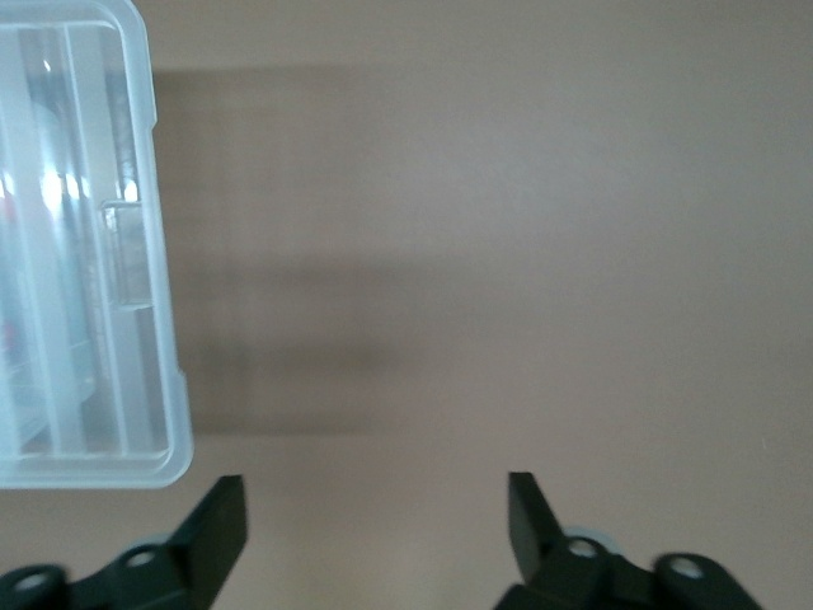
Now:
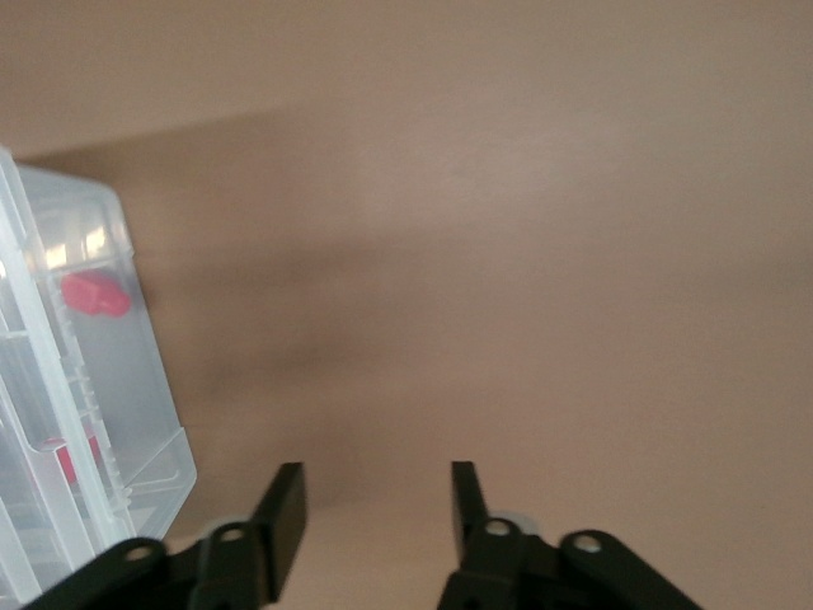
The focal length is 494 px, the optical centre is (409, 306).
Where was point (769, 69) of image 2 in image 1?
[645, 110]
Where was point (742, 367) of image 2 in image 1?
[591, 370]
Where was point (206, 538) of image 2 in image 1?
on the gripper
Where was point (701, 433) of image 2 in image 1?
[548, 424]
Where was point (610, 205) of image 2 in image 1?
[495, 202]
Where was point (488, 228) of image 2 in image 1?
[386, 203]
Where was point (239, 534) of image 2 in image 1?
on the gripper
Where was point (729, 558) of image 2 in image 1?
hidden
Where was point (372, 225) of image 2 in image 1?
[286, 182]
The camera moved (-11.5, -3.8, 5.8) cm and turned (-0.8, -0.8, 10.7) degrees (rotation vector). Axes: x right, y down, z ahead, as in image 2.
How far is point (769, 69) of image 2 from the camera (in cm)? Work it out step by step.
In image 1: (645, 110)
Lens distortion: small
Corrected for the turn = (645, 110) rotated by (0.8, 0.8, -10.7) degrees = (613, 59)
Disparity in x = 613 - 769 = -156 px
Pixels from centre = 613 - 409 = 204 px
Depth = (focal length * move right - pixels from centre * move ahead) / disparity = (494 * (-11.5) - 204 * 5.8) / (-156) = (-5681 - 1183.2) / (-156) = -6864.2 / (-156) = 44.0 cm
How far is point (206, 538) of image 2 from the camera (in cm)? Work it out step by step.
In image 1: it moves with the camera, so can't triangulate
Estimated depth: about 11.5 cm
